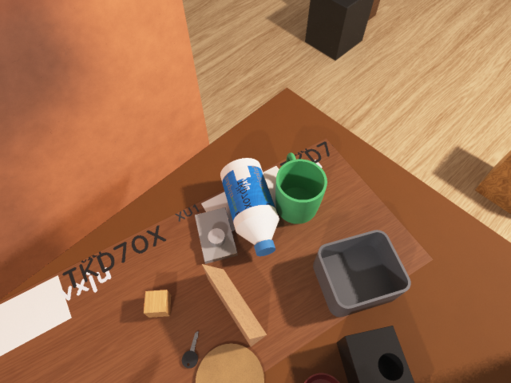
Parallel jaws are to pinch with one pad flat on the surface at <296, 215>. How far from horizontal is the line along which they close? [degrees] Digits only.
3

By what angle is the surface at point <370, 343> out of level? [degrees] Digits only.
0

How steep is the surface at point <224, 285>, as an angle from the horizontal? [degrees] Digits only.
69

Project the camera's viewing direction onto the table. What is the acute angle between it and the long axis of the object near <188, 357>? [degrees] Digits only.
4

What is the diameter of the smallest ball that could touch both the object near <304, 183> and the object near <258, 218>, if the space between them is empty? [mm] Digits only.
6

